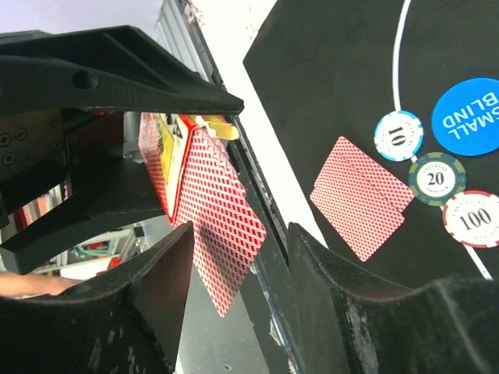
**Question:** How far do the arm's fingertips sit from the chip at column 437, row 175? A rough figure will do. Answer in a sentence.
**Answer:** The chip at column 437, row 175 is located 16 cm from the end effector's fingertips.

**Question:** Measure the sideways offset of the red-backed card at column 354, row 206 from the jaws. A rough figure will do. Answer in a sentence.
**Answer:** To be in line with the red-backed card at column 354, row 206, the fingertips should slide 10 cm right.

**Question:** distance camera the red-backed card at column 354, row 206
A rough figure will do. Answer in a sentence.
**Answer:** By my estimate, the red-backed card at column 354, row 206 is 29 cm from the camera.

